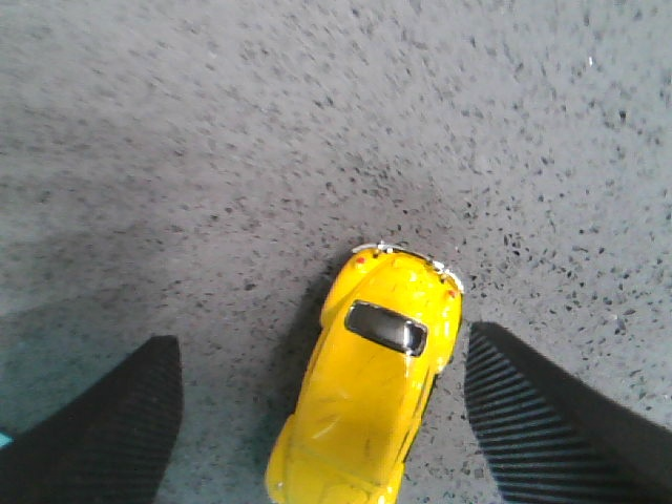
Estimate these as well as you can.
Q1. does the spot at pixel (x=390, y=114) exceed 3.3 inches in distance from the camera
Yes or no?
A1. Yes.

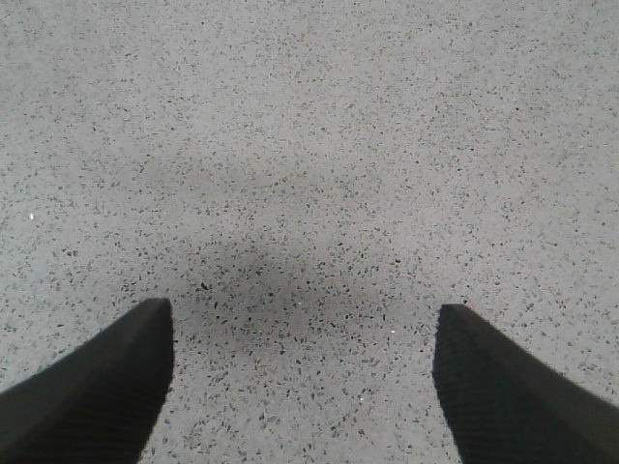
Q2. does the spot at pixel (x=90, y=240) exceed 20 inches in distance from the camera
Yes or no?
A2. No.

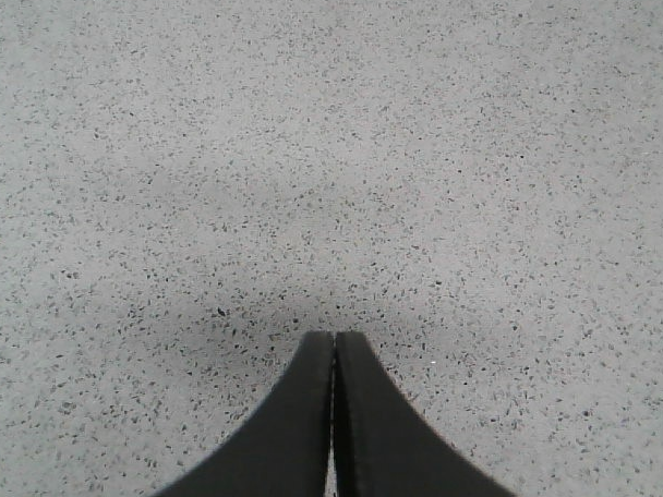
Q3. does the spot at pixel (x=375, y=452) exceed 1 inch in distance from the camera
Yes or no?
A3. Yes.

